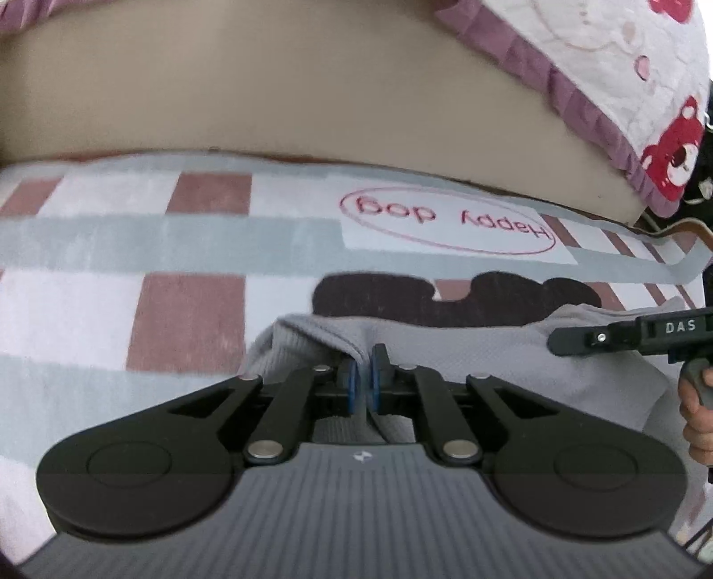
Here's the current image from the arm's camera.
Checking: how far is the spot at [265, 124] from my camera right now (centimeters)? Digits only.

30

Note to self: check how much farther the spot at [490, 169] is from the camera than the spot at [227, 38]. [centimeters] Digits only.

17

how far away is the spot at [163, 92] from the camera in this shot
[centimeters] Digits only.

25

